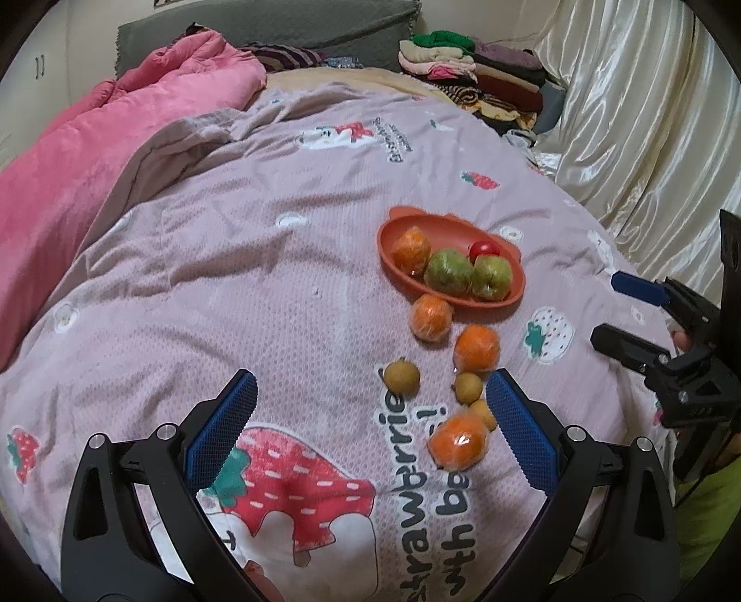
Question: To get the red tomato at (485, 247) centred in the shot as soon as possible, should the camera turn right or left?
Answer: Right.

Question: Pushing it toward the image centre, which direction does the red tomato at (485, 247) go: right or left?
Answer: Left.

